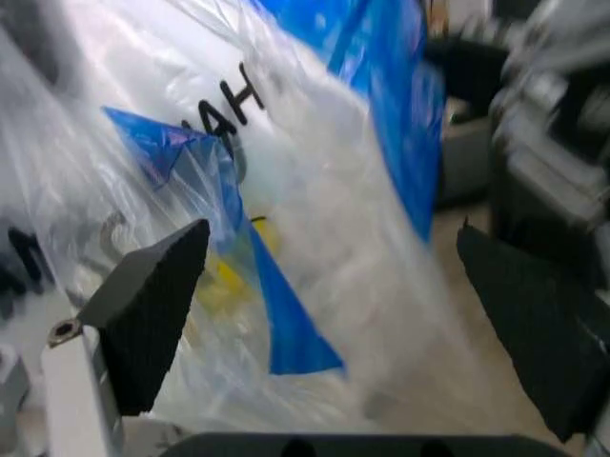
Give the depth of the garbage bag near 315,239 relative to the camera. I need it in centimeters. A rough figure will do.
30
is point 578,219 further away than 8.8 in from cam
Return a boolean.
False
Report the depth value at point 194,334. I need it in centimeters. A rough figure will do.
26
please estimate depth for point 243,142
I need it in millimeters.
249
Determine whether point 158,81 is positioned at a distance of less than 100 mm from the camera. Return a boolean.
False
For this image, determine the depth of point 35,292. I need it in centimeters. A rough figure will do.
20
